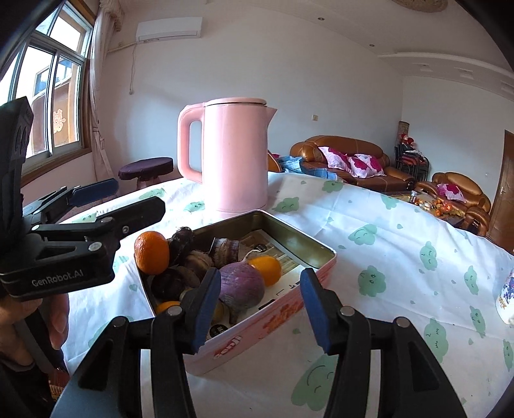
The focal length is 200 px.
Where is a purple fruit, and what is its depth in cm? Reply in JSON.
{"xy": [241, 294], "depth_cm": 17.0}
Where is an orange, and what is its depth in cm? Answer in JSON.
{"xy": [150, 246], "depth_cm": 17.4}
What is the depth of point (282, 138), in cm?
256.9
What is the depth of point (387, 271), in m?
0.247
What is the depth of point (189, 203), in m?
0.433
